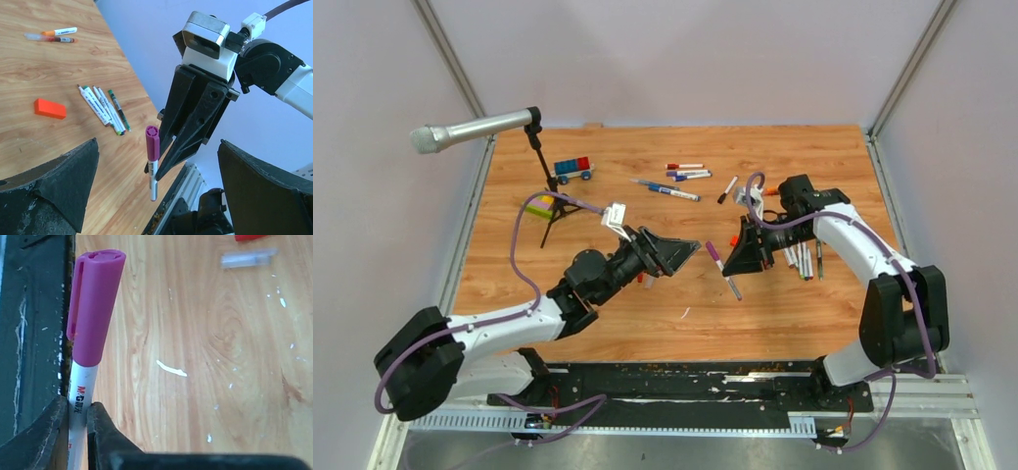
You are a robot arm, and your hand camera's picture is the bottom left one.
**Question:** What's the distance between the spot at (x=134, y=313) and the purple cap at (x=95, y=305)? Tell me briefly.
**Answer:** Close to 25.6 cm.

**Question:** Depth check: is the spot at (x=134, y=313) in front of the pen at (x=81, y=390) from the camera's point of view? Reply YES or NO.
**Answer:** NO.

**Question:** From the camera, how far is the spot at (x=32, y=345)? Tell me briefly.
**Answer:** About 41.0 cm.

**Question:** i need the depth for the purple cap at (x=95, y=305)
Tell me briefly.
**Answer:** The depth is 10.7 cm.

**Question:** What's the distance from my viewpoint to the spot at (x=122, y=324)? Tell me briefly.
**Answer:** The spot at (x=122, y=324) sits about 36.3 cm away.

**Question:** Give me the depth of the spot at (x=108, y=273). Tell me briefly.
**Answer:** Approximately 10.0 cm.

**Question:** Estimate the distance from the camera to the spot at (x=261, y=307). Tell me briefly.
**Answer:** The camera is 30.7 cm from the spot at (x=261, y=307).

